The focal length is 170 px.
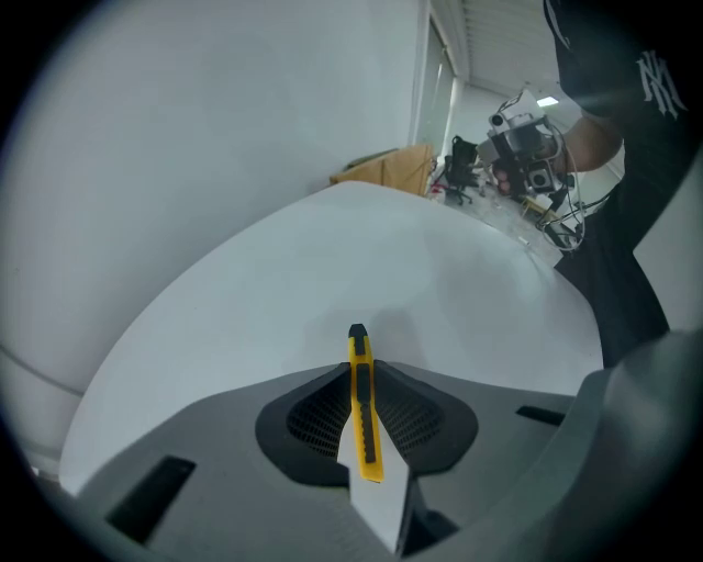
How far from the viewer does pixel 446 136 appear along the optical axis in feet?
10.216

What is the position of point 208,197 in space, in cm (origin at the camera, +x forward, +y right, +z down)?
(25.8, -30.6, -17.5)

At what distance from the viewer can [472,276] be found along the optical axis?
184mm

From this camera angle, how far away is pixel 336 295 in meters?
0.168

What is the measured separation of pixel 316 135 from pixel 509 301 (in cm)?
61.9

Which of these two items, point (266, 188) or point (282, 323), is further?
point (266, 188)

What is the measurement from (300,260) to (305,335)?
9.6 centimetres

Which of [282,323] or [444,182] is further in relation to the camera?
[444,182]

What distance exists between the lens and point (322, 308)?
0.520 feet

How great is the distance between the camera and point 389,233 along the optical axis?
232mm

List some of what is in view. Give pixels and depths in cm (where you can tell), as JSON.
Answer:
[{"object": "white table", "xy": [331, 274], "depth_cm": 18.5}, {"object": "yellow utility knife", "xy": [365, 406]}]

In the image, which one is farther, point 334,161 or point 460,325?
point 334,161

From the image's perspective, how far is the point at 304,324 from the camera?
0.149 meters

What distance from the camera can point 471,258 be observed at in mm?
204

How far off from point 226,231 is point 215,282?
23.1 centimetres

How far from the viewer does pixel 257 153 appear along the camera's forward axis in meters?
0.301

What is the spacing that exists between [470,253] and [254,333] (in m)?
0.288

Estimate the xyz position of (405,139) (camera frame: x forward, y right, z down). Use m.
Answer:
(1.001, 0.388, -1.067)
